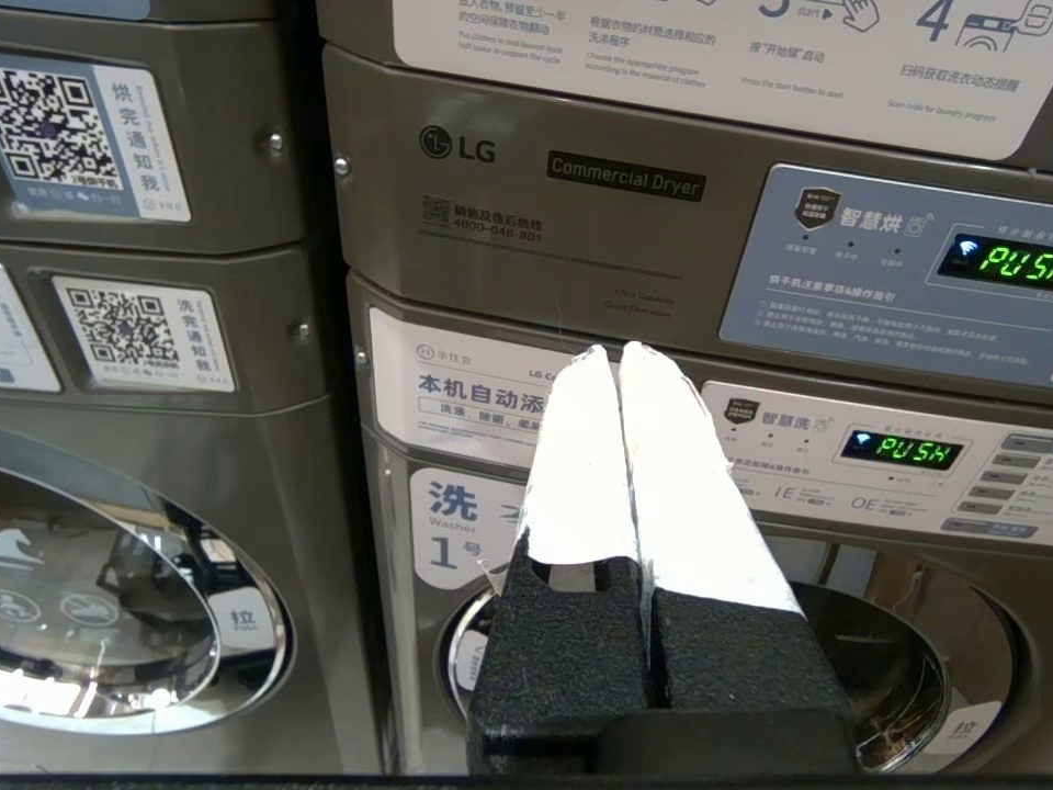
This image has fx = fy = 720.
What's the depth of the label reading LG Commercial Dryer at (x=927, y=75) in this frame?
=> 0.299 metres
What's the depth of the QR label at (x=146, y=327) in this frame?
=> 0.470 metres
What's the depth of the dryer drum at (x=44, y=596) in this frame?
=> 0.697 metres
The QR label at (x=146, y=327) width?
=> 0.099 metres
